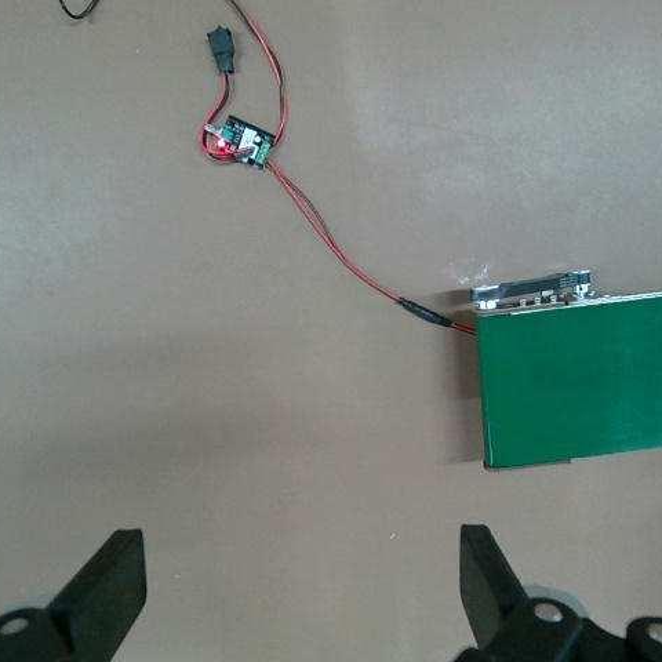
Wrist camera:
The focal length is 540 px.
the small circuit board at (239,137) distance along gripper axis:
36.7 cm.
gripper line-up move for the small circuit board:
8.6 cm left, 22.2 cm up.
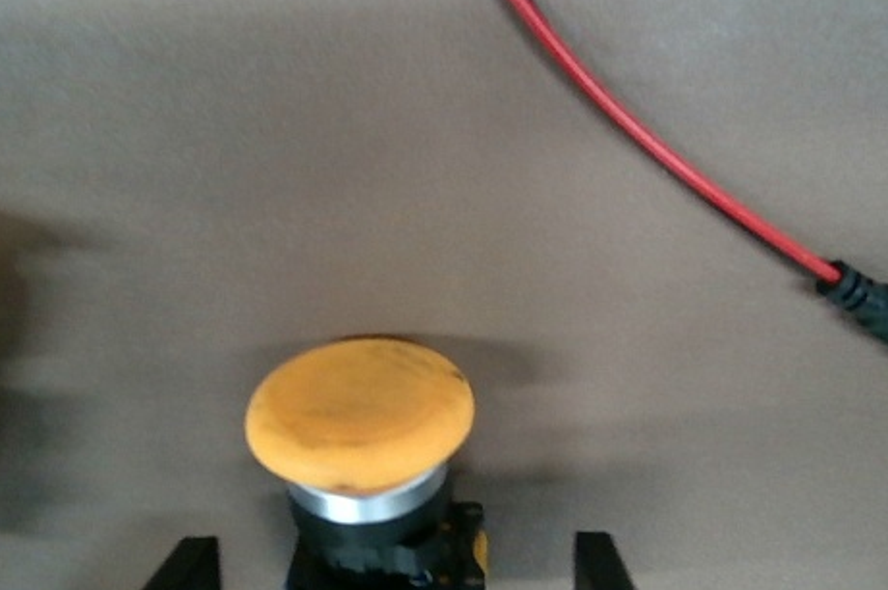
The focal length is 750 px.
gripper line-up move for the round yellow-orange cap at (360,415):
0.4 cm left, 4.2 cm up.
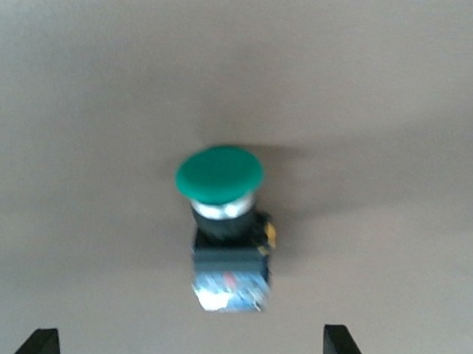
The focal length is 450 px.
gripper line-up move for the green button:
0.8 cm right, 5.7 cm up.
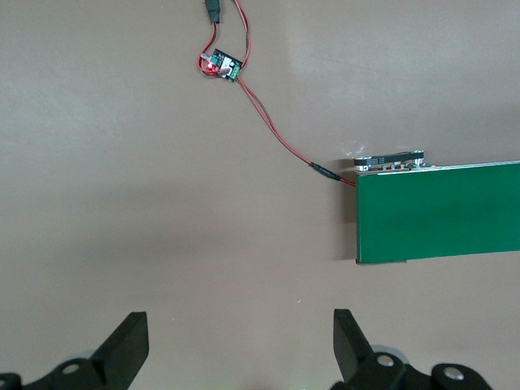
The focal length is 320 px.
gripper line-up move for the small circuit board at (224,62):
5.1 cm left, 24.9 cm up.
